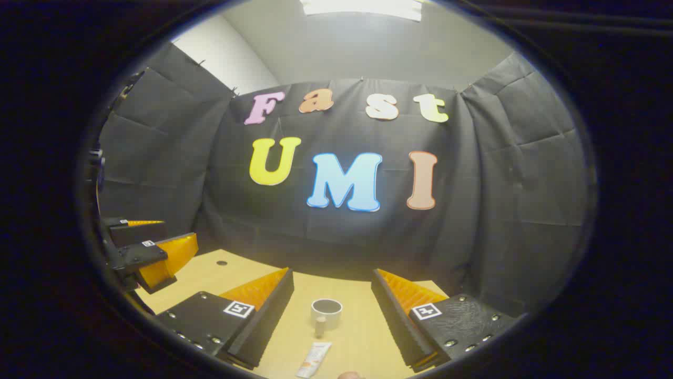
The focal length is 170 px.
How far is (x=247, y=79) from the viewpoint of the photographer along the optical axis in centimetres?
125.7

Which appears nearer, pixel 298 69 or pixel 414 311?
pixel 414 311

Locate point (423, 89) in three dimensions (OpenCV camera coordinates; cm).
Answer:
(62.1, -86.1, 87.0)

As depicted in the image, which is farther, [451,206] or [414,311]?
[451,206]

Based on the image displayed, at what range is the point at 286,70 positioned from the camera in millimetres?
1607

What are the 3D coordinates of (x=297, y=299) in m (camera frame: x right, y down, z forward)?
(-0.140, 0.414, 0.465)

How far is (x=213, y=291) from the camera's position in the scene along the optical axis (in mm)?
351

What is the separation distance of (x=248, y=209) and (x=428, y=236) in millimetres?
966

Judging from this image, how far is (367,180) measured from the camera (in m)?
0.785

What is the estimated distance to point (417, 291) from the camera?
0.092m

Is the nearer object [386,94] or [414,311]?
[414,311]

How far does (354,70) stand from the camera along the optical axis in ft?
5.100

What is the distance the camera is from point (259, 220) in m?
0.843

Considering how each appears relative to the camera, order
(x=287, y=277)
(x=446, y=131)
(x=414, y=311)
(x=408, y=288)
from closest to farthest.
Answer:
(x=414, y=311) → (x=408, y=288) → (x=287, y=277) → (x=446, y=131)

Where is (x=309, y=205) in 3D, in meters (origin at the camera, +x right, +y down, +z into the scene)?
(-0.138, 0.060, 0.817)

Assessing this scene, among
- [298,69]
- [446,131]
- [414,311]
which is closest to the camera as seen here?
[414,311]

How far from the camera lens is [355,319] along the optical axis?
37.6cm

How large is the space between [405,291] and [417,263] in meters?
0.763

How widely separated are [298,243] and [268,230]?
0.189 m

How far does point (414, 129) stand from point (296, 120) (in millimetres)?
698

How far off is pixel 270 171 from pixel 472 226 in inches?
45.24

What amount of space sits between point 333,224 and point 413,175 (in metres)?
0.469

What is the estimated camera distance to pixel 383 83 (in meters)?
0.929
